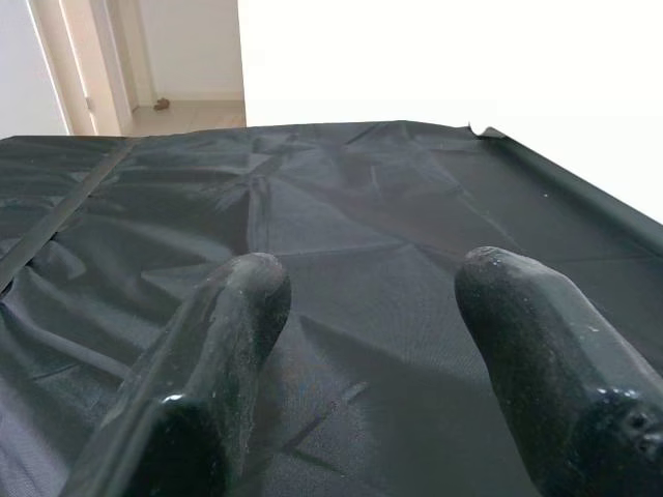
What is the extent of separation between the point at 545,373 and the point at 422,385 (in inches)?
4.39

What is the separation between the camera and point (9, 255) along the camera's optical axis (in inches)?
9.61

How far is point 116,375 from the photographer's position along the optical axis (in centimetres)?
16.7

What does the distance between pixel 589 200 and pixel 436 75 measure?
0.27 metres

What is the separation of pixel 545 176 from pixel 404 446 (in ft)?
1.21

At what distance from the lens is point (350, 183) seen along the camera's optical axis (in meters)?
0.38

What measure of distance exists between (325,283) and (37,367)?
13.4 cm

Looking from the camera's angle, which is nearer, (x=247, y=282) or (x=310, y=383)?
(x=247, y=282)

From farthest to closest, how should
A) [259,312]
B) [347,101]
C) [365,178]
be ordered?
1. [347,101]
2. [365,178]
3. [259,312]

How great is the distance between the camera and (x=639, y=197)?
0.31 meters

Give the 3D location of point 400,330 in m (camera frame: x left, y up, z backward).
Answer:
(-0.029, -0.041, -0.199)

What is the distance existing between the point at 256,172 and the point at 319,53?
0.709ft

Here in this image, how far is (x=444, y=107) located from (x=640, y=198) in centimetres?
30.5

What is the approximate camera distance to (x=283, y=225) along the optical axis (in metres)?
0.29

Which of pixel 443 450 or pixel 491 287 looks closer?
pixel 491 287

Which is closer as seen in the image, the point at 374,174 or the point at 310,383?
the point at 310,383

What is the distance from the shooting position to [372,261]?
0.26m

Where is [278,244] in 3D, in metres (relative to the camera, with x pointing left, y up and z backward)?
(0.038, 0.000, -0.267)

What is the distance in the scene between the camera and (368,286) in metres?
0.23

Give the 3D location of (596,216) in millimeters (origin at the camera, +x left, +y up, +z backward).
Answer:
(-213, 23, -348)

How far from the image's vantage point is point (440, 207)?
1.125 ft

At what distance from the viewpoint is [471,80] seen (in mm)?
555

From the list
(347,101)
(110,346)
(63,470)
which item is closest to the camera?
(63,470)
